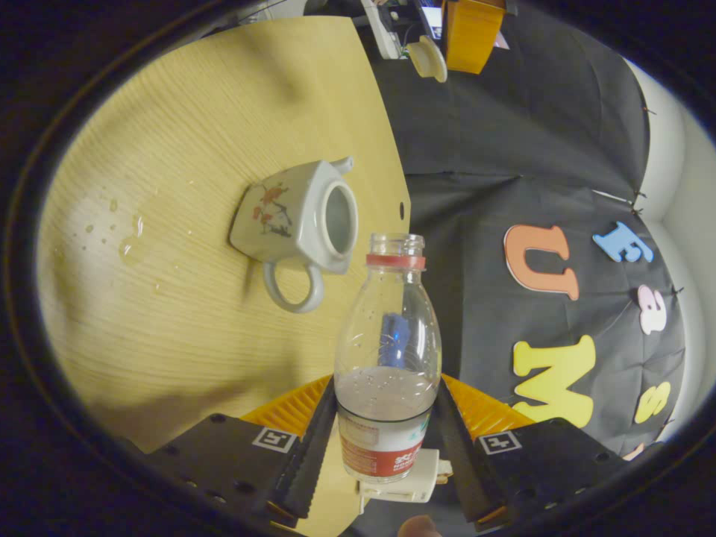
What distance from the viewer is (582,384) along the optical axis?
0.407 metres

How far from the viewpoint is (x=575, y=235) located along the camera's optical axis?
0.711 meters

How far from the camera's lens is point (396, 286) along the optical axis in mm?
116

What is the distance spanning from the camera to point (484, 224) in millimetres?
811

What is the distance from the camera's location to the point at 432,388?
0.108 m

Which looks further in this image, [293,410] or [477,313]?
[477,313]

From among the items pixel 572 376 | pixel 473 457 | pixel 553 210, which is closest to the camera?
pixel 473 457

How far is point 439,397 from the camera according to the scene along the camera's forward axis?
11.0 cm

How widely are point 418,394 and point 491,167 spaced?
3.295 feet

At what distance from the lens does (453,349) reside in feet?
2.099

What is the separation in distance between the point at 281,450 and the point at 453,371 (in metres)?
0.668

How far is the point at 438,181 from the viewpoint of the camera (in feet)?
2.912

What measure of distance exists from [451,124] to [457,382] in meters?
1.152

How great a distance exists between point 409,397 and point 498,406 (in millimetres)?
45

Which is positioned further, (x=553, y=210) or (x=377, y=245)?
(x=553, y=210)

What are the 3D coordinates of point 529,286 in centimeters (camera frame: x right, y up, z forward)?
(57.2, -5.6, 68.0)

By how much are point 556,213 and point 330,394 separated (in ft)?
3.716

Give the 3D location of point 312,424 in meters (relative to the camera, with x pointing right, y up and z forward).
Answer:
(-0.022, -0.075, 0.085)

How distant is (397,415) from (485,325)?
67.4cm

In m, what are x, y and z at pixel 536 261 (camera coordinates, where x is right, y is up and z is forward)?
(0.646, 0.048, 0.727)

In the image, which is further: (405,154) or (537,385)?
(405,154)

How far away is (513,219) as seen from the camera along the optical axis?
76.6 cm

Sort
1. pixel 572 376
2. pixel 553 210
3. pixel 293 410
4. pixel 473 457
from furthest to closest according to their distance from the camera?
pixel 553 210 > pixel 572 376 > pixel 293 410 > pixel 473 457
